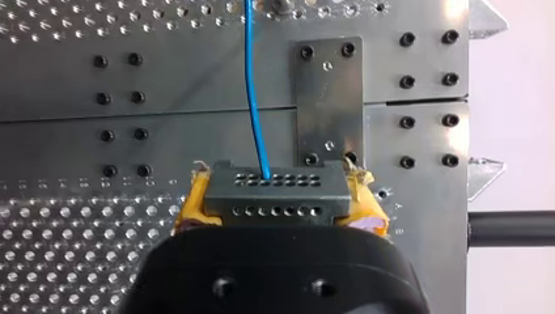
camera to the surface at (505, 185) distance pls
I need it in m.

0.35 meters.

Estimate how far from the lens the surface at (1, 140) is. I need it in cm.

35 centimeters.

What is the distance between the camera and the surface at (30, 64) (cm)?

34 centimeters.

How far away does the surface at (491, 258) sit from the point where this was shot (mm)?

348 millimeters.

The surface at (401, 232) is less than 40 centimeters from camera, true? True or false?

True.

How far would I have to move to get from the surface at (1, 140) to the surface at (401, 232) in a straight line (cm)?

35 centimeters.

